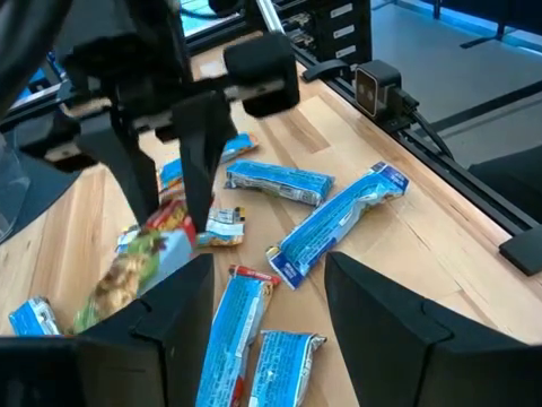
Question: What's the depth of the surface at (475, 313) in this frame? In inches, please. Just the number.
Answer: 9

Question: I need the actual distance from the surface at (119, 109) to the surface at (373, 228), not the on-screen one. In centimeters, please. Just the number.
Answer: 21

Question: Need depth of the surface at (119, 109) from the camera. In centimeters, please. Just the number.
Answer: 22

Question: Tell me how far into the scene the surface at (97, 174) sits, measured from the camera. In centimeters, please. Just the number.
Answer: 47

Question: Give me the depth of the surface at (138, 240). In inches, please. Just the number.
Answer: 7

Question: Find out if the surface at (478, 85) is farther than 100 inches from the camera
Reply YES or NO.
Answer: NO

